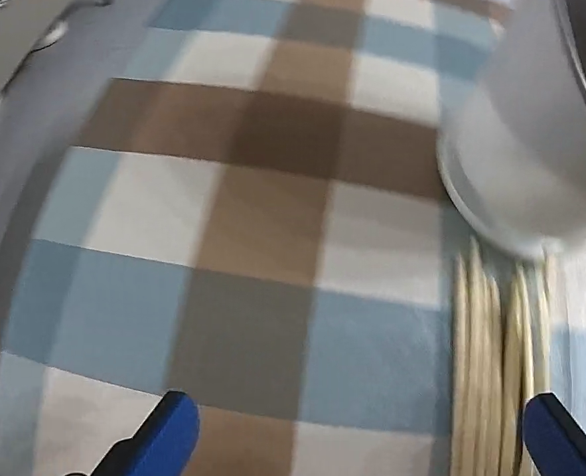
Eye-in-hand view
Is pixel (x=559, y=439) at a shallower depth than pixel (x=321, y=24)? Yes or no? Yes
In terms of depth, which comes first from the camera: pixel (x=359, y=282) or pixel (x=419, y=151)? Between pixel (x=359, y=282) and pixel (x=419, y=151), the one that comes first in depth is pixel (x=359, y=282).
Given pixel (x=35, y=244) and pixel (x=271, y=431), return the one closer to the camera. In the depth comparison of pixel (x=35, y=244) and pixel (x=271, y=431), the closer one is pixel (x=271, y=431).
